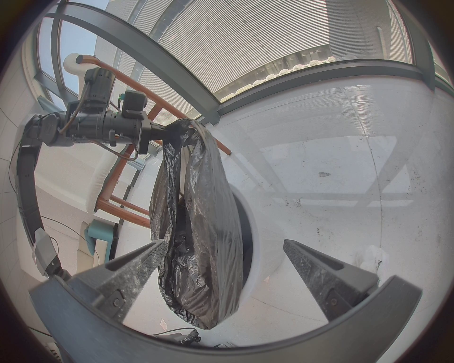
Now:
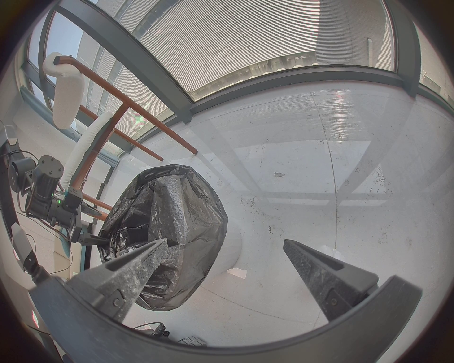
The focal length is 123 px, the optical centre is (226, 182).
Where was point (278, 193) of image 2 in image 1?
[325, 194]
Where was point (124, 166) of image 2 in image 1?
[149, 169]
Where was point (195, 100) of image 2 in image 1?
[221, 101]
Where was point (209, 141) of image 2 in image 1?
[243, 141]
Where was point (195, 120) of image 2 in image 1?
[223, 121]
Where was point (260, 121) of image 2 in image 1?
[297, 120]
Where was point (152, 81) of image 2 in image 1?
[179, 83]
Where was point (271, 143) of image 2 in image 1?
[312, 141]
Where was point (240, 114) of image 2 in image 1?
[273, 113]
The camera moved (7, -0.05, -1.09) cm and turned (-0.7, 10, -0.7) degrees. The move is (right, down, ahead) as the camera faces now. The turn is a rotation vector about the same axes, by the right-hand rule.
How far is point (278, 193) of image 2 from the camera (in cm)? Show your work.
Match in image 1: (325, 194)
Lens distortion: too large to triangulate
Estimated depth ≈ 33.7 cm
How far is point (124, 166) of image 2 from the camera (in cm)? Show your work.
Match in image 1: (149, 169)
Lens distortion: too large to triangulate
Estimated depth ≈ 147.1 cm
